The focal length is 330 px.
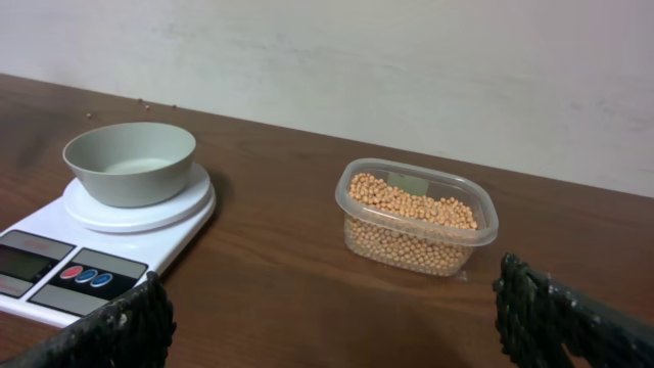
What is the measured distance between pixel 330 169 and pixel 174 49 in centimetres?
37.8

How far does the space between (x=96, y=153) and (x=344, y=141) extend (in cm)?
39.1

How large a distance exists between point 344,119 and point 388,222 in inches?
13.61

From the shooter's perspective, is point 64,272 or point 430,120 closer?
point 64,272

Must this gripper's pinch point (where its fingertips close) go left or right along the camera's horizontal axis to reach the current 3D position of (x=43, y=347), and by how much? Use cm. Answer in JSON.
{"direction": "left", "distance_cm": 5.4}

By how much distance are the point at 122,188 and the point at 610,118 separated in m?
0.688

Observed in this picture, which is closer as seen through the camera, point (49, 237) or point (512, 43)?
point (49, 237)

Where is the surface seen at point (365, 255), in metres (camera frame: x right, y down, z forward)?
(0.044, 0.077, 0.352)

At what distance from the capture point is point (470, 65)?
0.528 meters

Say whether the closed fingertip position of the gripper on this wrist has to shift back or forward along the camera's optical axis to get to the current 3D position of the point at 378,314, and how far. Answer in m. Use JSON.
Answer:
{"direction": "forward", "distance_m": 0.203}

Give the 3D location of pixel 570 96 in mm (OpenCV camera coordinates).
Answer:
(392, -136, 521)

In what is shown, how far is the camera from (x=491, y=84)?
0.535m

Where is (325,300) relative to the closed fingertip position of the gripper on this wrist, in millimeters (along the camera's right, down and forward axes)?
(2, 73, 209)

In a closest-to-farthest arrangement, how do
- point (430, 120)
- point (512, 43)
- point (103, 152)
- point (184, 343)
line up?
point (184, 343), point (103, 152), point (512, 43), point (430, 120)

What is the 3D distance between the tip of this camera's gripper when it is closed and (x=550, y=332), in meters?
0.054

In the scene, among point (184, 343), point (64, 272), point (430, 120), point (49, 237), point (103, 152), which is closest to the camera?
point (184, 343)

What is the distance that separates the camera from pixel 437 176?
0.388 metres

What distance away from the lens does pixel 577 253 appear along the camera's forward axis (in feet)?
1.341

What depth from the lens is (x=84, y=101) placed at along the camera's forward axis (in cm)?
63.6

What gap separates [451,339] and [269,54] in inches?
20.14

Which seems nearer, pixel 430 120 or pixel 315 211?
pixel 315 211

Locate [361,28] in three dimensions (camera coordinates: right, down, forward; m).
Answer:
(0.061, -0.249, 0.534)

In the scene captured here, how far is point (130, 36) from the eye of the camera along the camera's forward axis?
61.6cm

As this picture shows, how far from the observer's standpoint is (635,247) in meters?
0.434

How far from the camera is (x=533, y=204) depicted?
1.635 feet

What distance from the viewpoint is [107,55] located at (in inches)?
25.38

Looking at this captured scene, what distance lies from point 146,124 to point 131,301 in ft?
1.150
